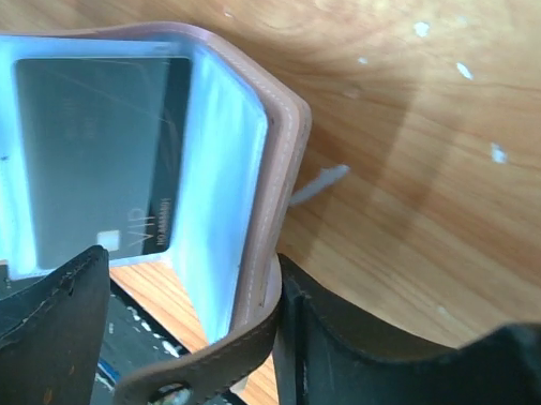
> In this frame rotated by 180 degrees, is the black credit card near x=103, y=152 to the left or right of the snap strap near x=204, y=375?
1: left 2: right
2
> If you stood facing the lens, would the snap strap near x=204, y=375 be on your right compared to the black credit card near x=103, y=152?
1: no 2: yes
1
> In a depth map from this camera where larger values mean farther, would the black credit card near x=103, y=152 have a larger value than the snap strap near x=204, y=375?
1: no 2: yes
2
